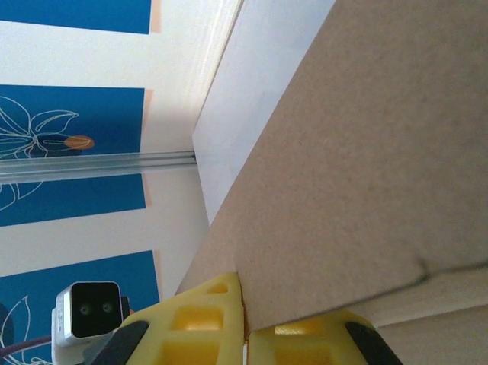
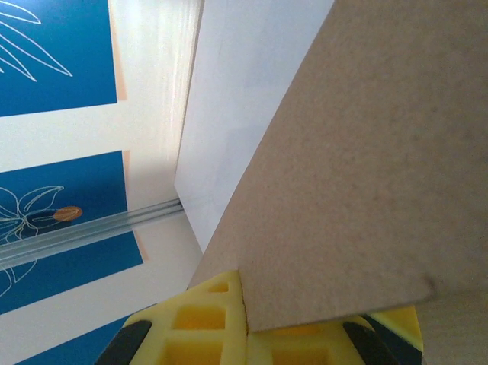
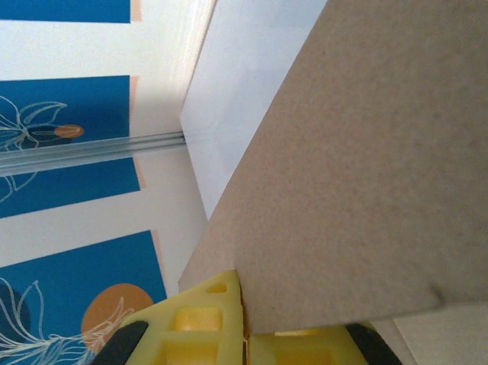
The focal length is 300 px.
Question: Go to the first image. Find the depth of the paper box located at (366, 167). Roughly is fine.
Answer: 5 cm

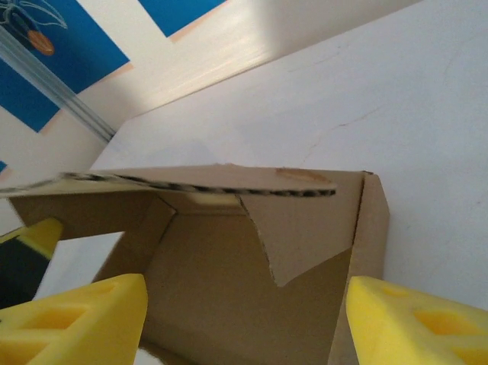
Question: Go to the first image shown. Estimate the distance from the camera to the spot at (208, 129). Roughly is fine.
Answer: 65 cm

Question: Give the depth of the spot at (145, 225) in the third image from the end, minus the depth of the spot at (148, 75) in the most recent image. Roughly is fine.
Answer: 13 cm

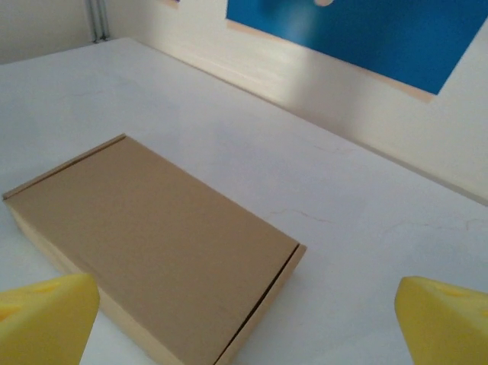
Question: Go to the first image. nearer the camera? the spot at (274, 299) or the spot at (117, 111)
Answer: the spot at (274, 299)

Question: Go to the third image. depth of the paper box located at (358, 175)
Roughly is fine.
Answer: 5 cm

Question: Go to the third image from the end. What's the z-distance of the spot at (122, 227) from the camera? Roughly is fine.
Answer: 74 cm

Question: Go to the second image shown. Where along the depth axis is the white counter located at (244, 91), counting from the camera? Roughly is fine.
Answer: 39 cm

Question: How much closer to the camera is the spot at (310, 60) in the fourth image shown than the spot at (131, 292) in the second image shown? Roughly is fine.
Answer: 24 cm

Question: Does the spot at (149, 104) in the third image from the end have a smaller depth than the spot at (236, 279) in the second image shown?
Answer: no

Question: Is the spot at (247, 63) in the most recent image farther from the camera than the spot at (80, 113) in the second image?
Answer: yes

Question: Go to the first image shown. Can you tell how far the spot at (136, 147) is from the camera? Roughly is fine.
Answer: 75 cm

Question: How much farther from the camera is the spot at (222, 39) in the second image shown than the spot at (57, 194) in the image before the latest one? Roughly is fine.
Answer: 11 cm

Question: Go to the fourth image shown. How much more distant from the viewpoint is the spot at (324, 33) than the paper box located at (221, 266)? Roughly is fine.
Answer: 21 cm

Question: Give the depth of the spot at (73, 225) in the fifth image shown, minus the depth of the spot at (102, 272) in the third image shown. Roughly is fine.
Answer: -40 cm

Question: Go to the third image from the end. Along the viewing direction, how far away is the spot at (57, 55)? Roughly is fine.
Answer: 48 cm

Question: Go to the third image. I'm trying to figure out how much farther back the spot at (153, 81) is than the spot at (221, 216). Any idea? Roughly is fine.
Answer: 50 cm

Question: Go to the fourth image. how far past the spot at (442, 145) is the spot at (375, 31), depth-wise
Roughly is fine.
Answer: 17 cm

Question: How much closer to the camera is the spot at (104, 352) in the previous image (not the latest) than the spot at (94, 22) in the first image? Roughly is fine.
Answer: 35 cm

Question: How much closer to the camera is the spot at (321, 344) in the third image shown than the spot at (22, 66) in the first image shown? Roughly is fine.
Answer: 40 cm

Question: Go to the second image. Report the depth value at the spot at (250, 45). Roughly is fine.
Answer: 35 cm

